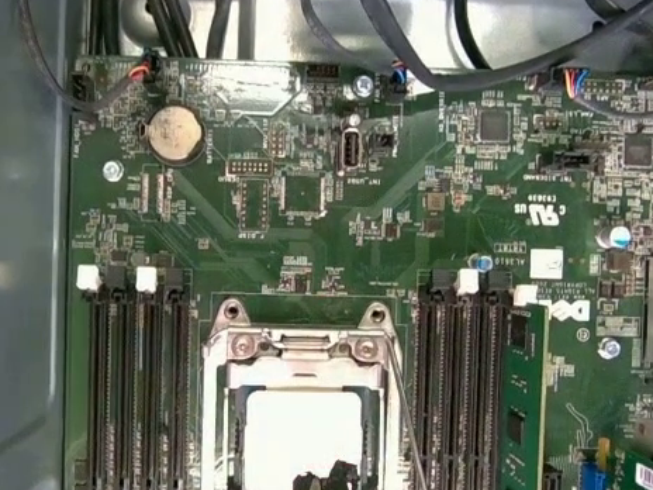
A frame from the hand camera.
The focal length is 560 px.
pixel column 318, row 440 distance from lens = 20.6 cm
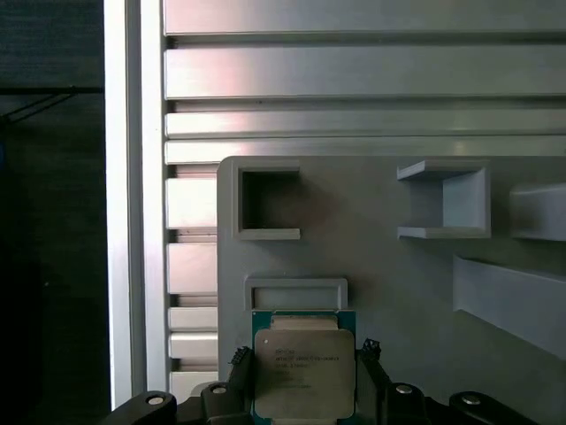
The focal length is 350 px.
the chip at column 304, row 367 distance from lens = 15.1 cm
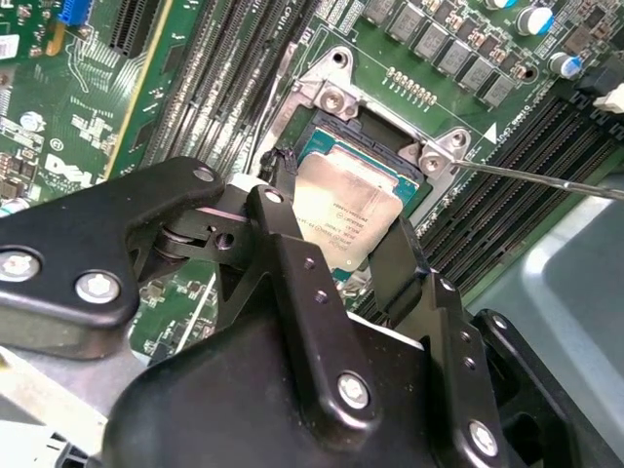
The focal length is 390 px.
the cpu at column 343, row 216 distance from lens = 15.1 cm
